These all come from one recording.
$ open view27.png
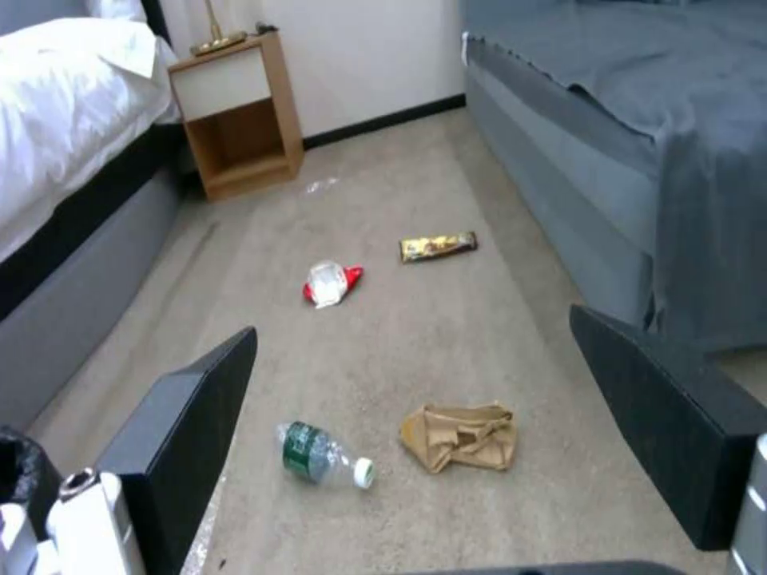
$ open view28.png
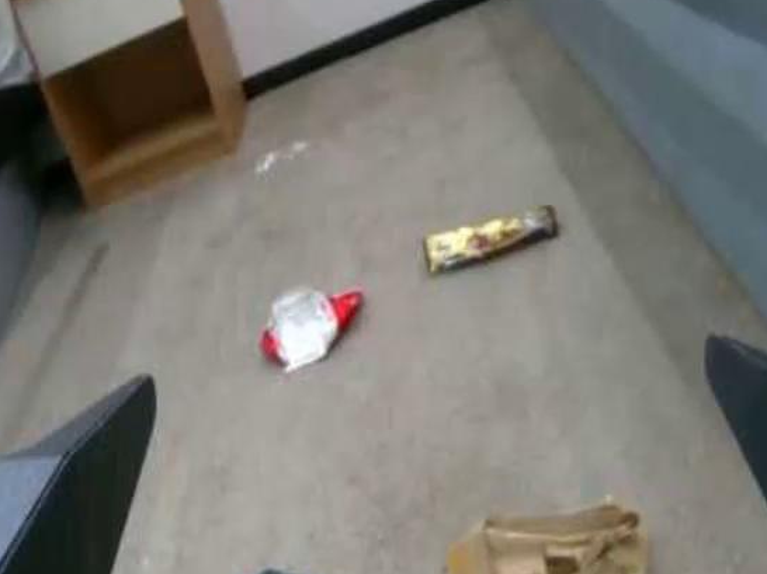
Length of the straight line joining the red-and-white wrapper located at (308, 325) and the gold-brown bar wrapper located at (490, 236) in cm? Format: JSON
{"value_cm": 29.2}
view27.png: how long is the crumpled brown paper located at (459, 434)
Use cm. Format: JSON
{"value_cm": 17.8}
